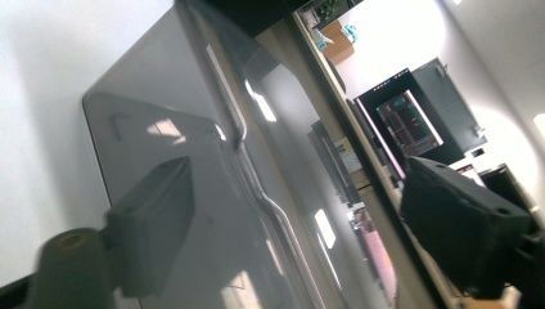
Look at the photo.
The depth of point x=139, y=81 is 6.4 inches.
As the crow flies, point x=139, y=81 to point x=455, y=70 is 166.4 inches.
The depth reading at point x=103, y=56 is 8.8 inches.
